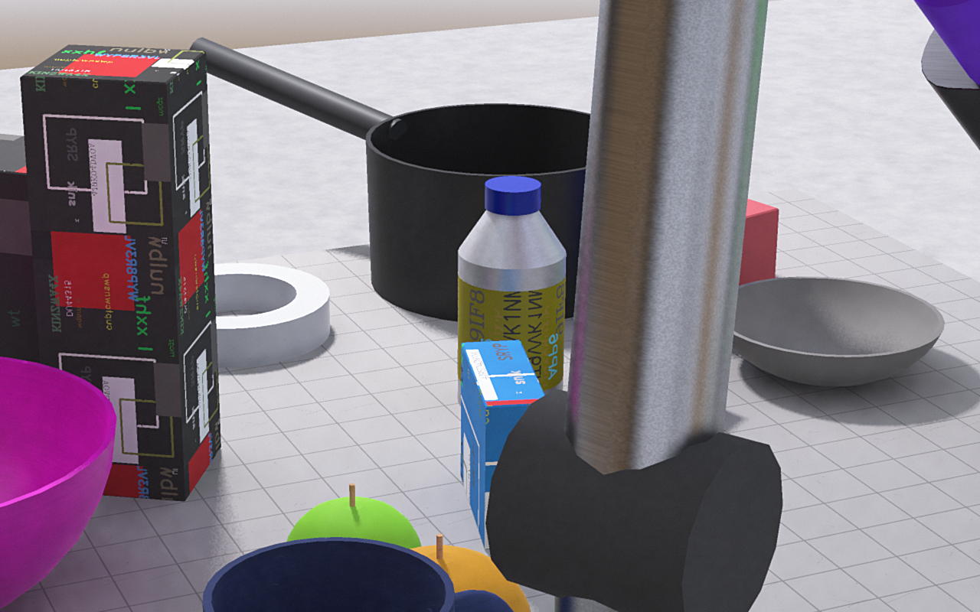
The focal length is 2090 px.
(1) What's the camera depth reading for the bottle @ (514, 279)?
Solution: 1106 millimeters
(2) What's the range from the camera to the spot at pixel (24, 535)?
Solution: 864 millimeters
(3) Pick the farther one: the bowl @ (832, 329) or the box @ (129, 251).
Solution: The bowl
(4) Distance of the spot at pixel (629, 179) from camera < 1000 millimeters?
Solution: Yep
